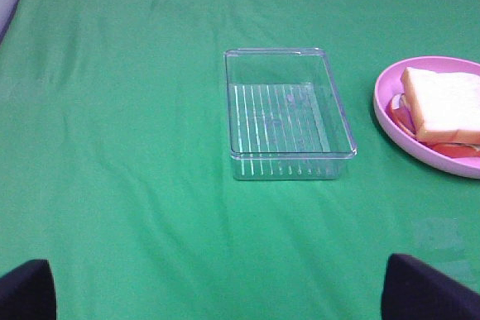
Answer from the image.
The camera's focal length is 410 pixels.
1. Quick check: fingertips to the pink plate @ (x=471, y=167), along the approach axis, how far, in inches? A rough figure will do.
Approximately 12 inches.
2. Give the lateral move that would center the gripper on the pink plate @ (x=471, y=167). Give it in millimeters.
Right 277 millimeters.
